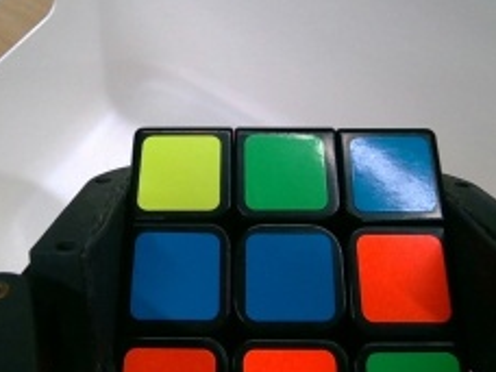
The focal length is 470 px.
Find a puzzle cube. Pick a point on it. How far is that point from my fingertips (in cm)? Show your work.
Where the fingertips would meet: at (275, 214), depth ≈ 11.2 cm
Puzzle cube: at (286, 290), depth ≈ 8.2 cm
Forward = object depth - fingertip depth = 8.2 - 11.2 = -3.0 cm
Right of the fingertips ≈ -0.1 cm
Down from the fingertips ≈ 1.1 cm
Straight-line distance = sqrt(forward^2 + right^2 + down^2) = sqrt((-3.0)^2 + (-0.1)^2 + 1.1^2) = 3.2 cm
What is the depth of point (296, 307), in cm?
8.1
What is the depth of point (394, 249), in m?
0.09
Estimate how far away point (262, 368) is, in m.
0.08
